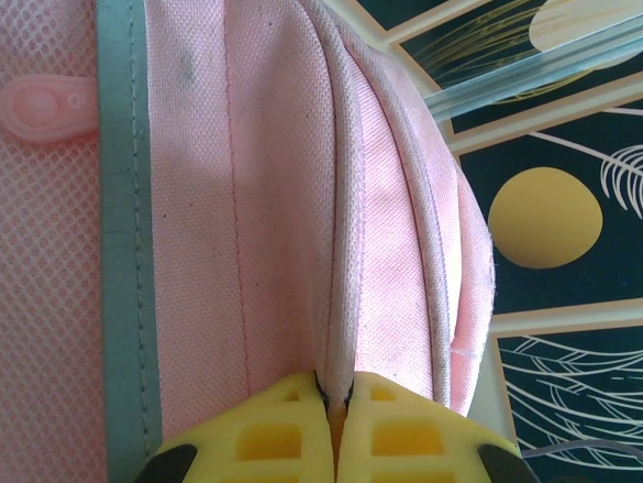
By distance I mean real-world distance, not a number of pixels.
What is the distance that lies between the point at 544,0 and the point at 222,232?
682 mm

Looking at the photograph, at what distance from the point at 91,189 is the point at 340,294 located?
5.0cm

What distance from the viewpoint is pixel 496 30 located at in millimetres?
643

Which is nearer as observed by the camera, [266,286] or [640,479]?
[266,286]

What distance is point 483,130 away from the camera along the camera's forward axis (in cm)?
81.3

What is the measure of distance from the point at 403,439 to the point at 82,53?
91 millimetres

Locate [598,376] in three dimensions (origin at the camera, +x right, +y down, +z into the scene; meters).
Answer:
(0.449, 0.219, 0.695)

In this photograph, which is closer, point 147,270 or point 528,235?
point 147,270

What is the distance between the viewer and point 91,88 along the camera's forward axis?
0.082m

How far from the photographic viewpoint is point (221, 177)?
9.5cm

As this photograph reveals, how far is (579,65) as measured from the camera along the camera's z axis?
2.364ft

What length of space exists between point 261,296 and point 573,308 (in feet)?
2.522

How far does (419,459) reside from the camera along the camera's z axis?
6.0cm

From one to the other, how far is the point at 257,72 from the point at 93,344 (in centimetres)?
6.4

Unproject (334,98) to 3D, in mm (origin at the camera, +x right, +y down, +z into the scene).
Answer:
(3, -29, 87)

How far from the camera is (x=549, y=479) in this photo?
2.377 feet

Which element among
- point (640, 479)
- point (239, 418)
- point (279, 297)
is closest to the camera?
point (239, 418)

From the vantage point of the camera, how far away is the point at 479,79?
78.5 centimetres

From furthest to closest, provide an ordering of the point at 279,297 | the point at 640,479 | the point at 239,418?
the point at 640,479
the point at 279,297
the point at 239,418

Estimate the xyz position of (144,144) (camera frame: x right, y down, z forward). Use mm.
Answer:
(-35, -19, 85)

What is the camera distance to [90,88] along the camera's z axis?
82 mm

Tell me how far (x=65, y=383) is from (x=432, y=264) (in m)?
0.083

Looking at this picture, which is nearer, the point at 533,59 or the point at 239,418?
the point at 239,418
